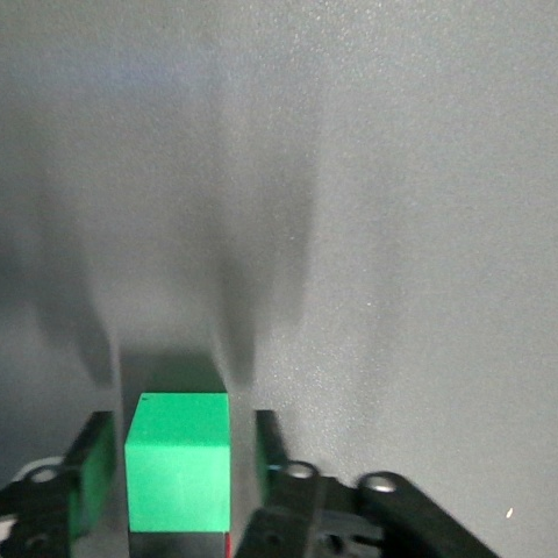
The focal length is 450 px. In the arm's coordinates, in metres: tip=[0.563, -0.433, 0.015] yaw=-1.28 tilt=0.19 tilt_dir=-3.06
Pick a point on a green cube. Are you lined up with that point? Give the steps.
Green cube: at (177, 476)
Spot straight below the gripper: (184, 454)
Gap right in the picture ≈ 0.001 m
Gap up in the picture ≈ 0.011 m (as if seen from straight overhead; perspective puts the point's pixel below the landing spot)
Picture right, in the arm's axes = (cos(yaw), sin(yaw)) = (cos(-1.28), sin(-1.28)) = (0.287, -0.958)
Picture up, in the arm's axes = (-sin(yaw), cos(yaw)) = (0.958, 0.287)
Move = gap right × picture right + gap up × picture up = 0.001 × (0.287, -0.958) + 0.011 × (0.958, 0.287) = (0.011, 0.002) m
Goal = tip + move = (0.563, -0.433) + (0.011, 0.002) = (0.574, -0.431) m
Length of the move = √(0.011² + 0.002²) = 0.011 m
Lined up (within 0.02 m)? 0.011 < 0.02, so yes
